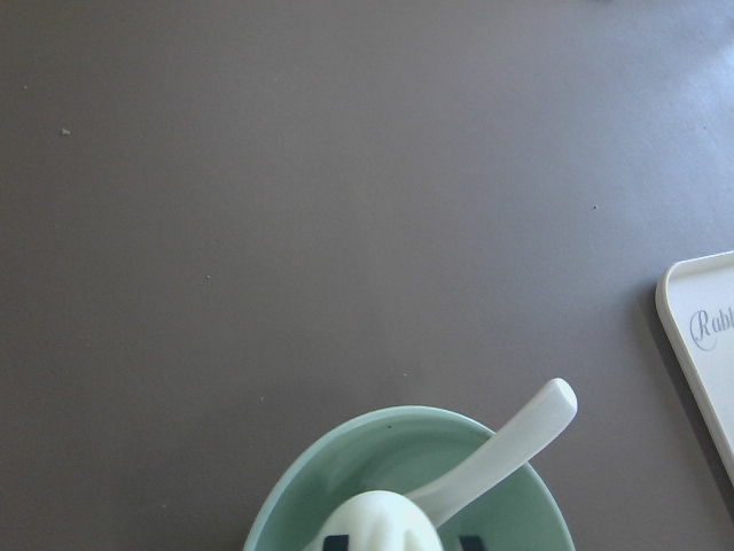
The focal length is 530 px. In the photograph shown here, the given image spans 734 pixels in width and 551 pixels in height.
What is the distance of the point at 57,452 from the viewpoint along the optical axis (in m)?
0.207

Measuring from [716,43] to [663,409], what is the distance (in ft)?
1.420

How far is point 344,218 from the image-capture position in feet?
0.974

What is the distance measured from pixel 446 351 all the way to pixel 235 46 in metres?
0.213

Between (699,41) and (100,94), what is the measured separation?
566 millimetres

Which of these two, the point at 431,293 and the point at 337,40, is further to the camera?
the point at 337,40

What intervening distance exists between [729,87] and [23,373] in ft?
2.081

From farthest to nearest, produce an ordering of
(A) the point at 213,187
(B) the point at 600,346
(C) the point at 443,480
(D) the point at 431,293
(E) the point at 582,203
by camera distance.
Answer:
(E) the point at 582,203
(B) the point at 600,346
(D) the point at 431,293
(A) the point at 213,187
(C) the point at 443,480

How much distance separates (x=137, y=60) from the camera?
282 millimetres

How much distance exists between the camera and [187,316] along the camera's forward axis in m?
0.245

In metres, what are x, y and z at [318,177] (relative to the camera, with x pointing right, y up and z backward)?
(-0.028, 0.057, -0.300)

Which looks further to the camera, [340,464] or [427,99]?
[427,99]

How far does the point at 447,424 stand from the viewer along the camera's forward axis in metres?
0.224

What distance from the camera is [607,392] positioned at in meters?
0.325

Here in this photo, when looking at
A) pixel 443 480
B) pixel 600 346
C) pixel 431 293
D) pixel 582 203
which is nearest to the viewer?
pixel 443 480

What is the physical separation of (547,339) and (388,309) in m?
0.105

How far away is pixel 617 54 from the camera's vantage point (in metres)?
0.469

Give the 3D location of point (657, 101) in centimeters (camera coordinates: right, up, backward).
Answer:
(25.5, 15.5, -46.7)

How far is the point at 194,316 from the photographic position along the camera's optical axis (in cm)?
24.6

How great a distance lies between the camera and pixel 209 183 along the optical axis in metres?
0.273

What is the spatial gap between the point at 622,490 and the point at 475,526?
0.120 metres

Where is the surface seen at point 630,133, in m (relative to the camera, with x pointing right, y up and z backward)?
(0.213, 0.118, -0.433)

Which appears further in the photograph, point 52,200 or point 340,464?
point 52,200
